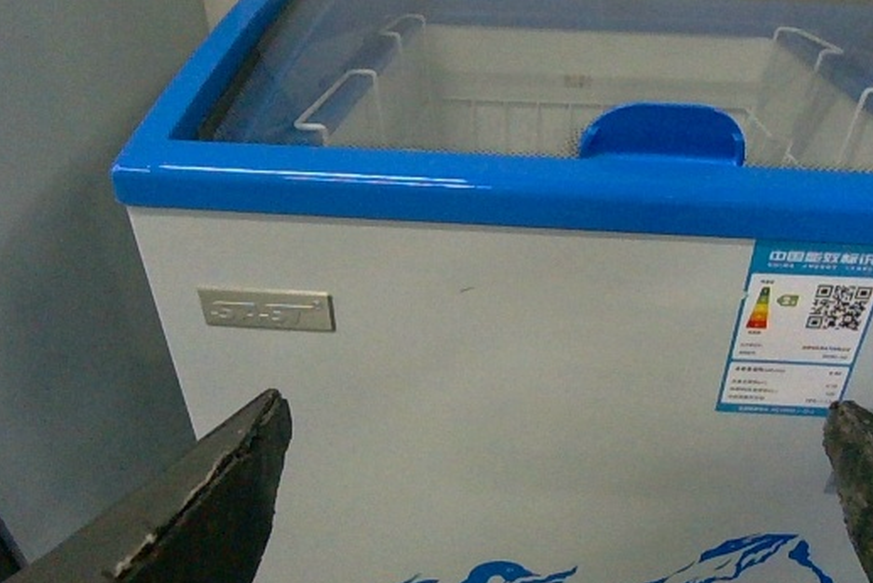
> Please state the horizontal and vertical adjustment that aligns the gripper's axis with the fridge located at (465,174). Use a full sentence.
The alignment correction needed for the fridge located at (465,174) in the end effector's frame is 2 cm to the left and 4 cm down.
